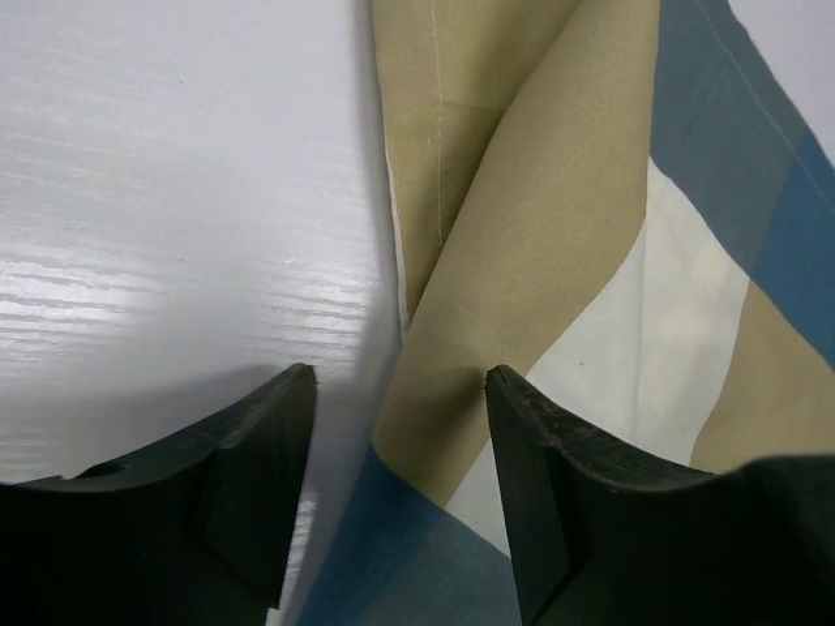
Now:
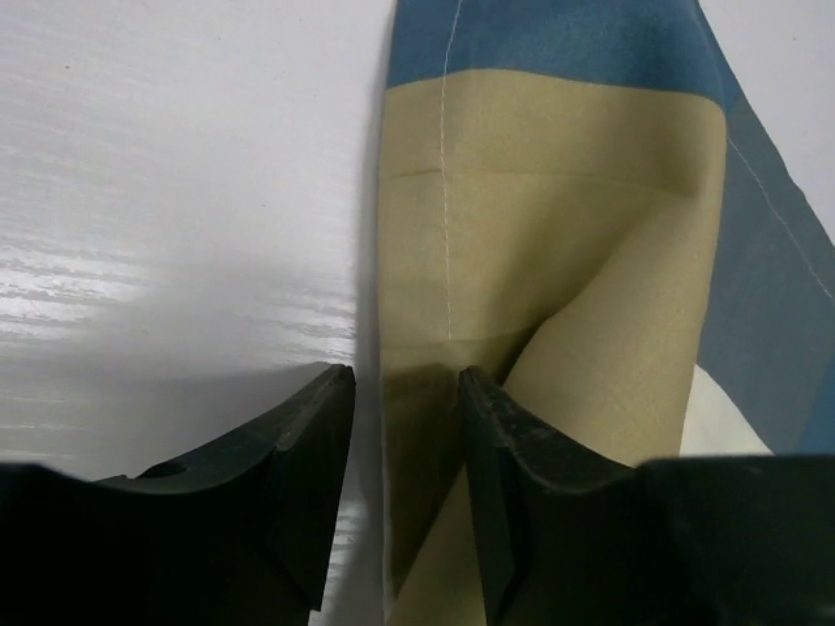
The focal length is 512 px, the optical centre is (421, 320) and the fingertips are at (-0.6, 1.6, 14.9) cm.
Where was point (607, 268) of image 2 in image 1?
[563, 34]
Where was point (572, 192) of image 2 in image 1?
out of view
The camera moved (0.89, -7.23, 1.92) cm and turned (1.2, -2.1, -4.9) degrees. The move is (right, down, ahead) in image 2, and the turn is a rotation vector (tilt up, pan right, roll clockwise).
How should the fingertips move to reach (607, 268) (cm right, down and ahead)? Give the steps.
In image 1: (563, 34)
Lens distortion: small
With the camera's turn undone = (563, 34) rotated by (-1.2, 2.1, 4.9) degrees = (605, 59)
Parallax in y = 59 - 268 = -209 px
Pixels from centre = 59 - 320 = -261 px
Depth = (focal length · move down - pixels from centre · move ahead) / parallax = (512 · (-7.23) - (-261) · 1.92) / (-209) = (-3701.76 - (-501.12)) / (-209) = -3200.64 / (-209) = 15.3 cm
Right of the camera = (x - centre x) · depth / focal length = (607 - 421) · 15.3 / 512 = 5.6 cm
Down from the camera = (y - centre y) · depth / focal length = (268 - 320) · 15.3 / 512 = -1.6 cm
Offset = (right, down, depth) - fingertips = (5.6, -1.6, 15.3) - (-0.6, 1.6, 14.9) = (6.2, -3.2, 0.4) cm
Would closing now pinch that exact spot? no
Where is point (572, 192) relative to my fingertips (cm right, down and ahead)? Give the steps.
In image 1: out of view, so can't triangulate
Estimated depth ≈ 16.6 cm
Right of the camera = (x - centre x) · depth / focal length = (572 - 421) · 16.6 / 512 = 4.9 cm
Down from the camera = (y - centre y) · depth / focal length = (192 - 320) · 16.6 / 512 = -4.2 cm
Offset = (right, down, depth) - fingertips = (4.9, -4.2, 16.6) - (-0.6, 1.6, 14.9) = (5.5, -5.8, 1.7) cm
Would closing now pinch that exact spot? no
